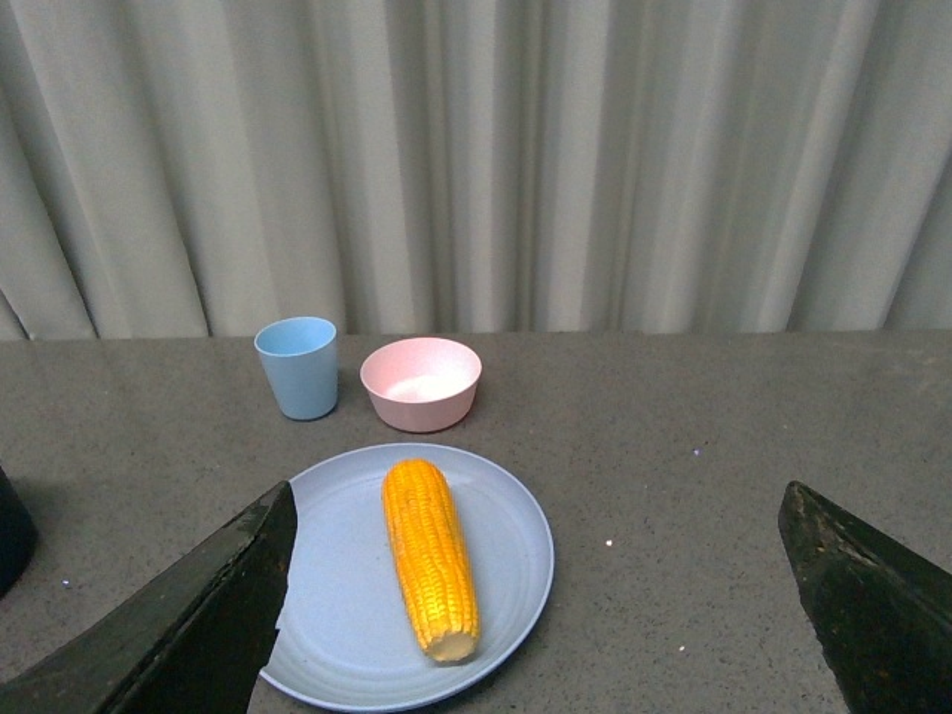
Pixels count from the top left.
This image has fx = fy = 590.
- the corn seen at 433,558 real width: 4.7 cm
- the corn seen at 433,558 distance from viewpoint: 37.5 cm
